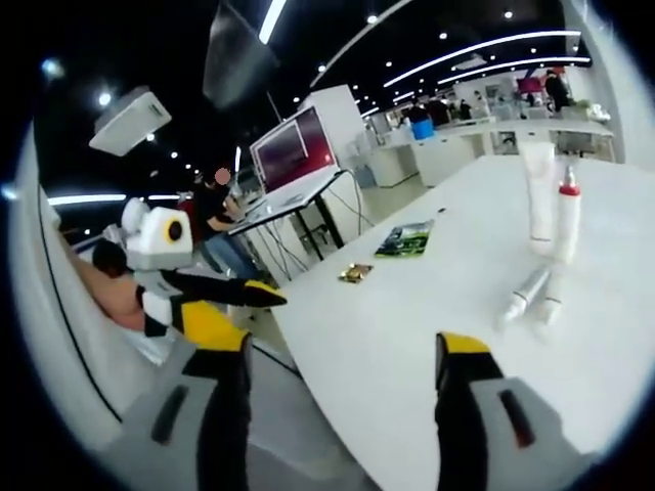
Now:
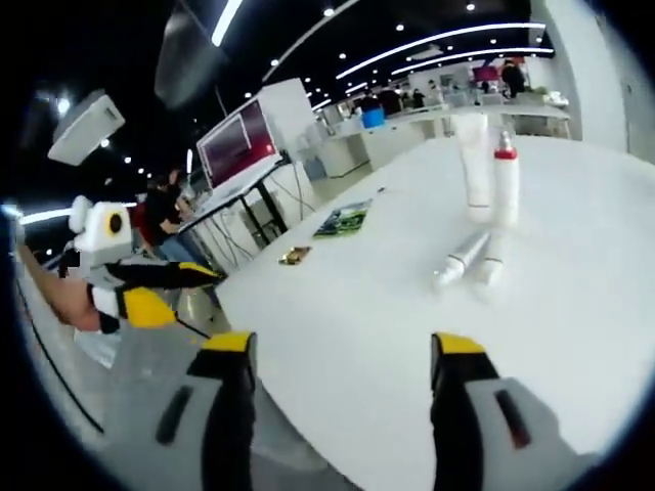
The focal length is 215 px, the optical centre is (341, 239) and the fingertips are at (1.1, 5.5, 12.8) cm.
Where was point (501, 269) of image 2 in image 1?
[560, 309]
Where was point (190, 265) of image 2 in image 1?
[256, 283]
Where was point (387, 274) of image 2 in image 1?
[451, 304]
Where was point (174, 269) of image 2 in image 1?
[238, 286]
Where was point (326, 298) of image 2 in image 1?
[389, 322]
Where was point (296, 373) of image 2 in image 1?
[351, 394]
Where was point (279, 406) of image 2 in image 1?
[325, 414]
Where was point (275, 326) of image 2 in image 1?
[333, 344]
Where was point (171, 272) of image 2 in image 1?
[235, 288]
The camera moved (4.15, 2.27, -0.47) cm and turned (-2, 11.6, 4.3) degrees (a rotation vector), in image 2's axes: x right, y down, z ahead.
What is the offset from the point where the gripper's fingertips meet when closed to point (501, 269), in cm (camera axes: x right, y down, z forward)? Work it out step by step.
In image 1: (560, 309)
Lens distortion: too large to triangulate
Depth ≈ 20.5 cm
Right of the camera ≈ 19.3 cm
Down from the camera ≈ 3.6 cm
From the fingertips = (right, down, depth) − fingertips = (19.3, 3.6, 20.5) − (1.1, 5.5, 12.8) = (18.2, -1.9, 7.7) cm
Is that point where the fingertips would close? no
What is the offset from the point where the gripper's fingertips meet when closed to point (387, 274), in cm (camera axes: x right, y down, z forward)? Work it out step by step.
In image 1: (451, 304)
Lens distortion: too large to triangulate
Depth ≈ 31.0 cm
Right of the camera ≈ 6.7 cm
Down from the camera ≈ 5.2 cm
From the fingertips = (right, down, depth) − fingertips = (6.7, 5.2, 31.0) − (1.1, 5.5, 12.8) = (5.6, -0.3, 18.2) cm
Is that point where the fingertips would close? no
